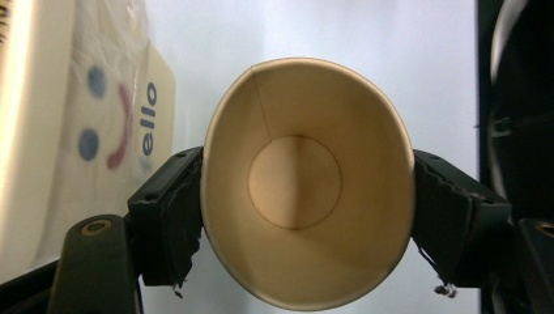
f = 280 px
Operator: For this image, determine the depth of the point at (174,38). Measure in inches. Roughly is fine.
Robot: 9 inches.
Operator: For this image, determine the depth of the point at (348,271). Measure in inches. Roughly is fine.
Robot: 4 inches.
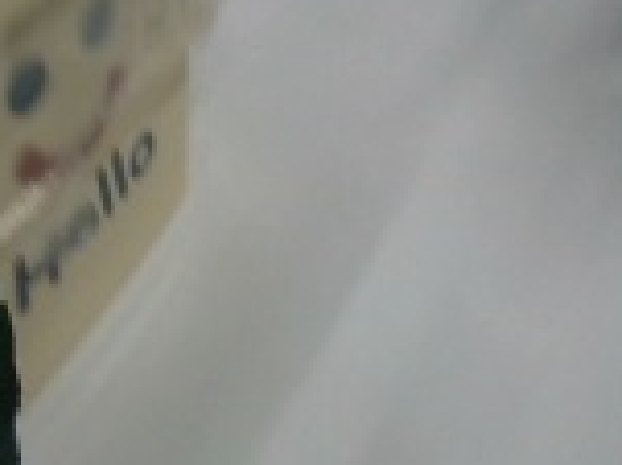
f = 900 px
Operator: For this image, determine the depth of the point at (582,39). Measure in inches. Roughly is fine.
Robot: 16 inches.
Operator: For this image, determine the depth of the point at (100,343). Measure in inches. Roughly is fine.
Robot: 11 inches.
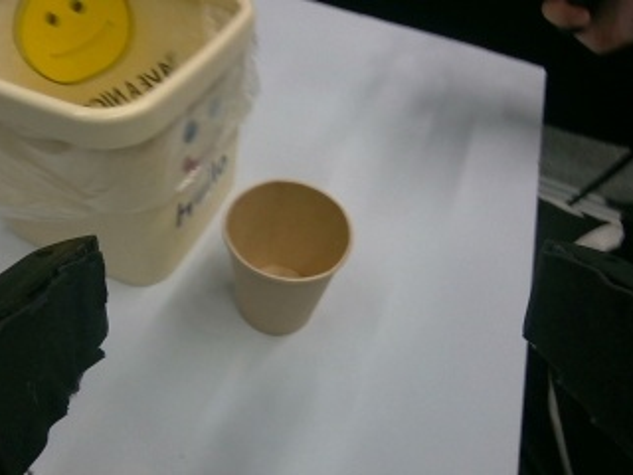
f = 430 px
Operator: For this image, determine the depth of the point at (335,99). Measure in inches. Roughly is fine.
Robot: 18 inches.
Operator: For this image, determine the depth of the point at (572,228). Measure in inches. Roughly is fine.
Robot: 18 inches.
